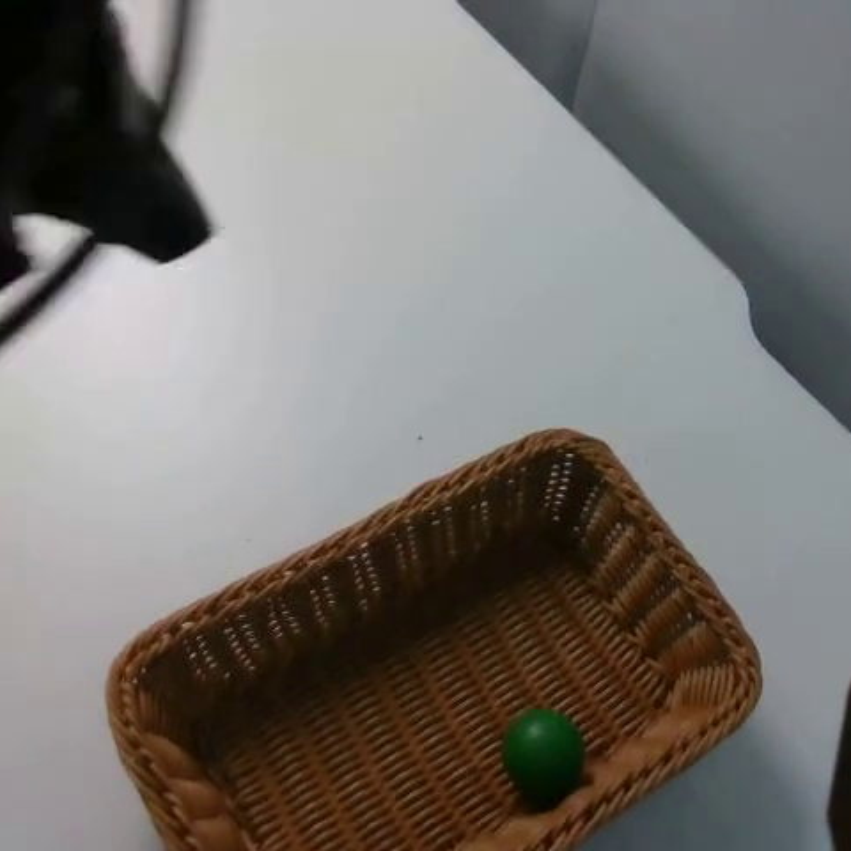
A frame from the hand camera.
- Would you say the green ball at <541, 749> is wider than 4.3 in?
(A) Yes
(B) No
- B
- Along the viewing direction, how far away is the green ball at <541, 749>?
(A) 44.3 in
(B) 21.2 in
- B
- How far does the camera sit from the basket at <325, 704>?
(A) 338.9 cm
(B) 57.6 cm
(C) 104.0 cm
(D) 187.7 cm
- B
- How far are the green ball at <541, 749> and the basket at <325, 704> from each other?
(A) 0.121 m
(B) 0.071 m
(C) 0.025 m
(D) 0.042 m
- A
